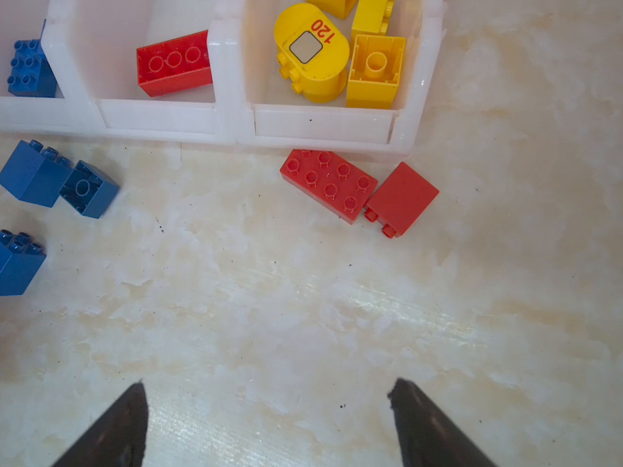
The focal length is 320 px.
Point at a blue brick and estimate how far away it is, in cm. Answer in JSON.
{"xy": [4, 265], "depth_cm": 25.1}
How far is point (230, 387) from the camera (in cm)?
23.7
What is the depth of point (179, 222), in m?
0.265
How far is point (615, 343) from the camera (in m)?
0.200
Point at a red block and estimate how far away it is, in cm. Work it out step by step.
Position in the image: (333, 182)
Opposite edges: (290, 154), (365, 203)
Apparent size = sqrt((365 - 290)^2 + (203 - 154)^2) = 90 px
Physical size ≈ 6.3 cm
Distance from the camera = focal length * physical size / apparent size = 320 * 6.3 / 90 = 22.4 cm
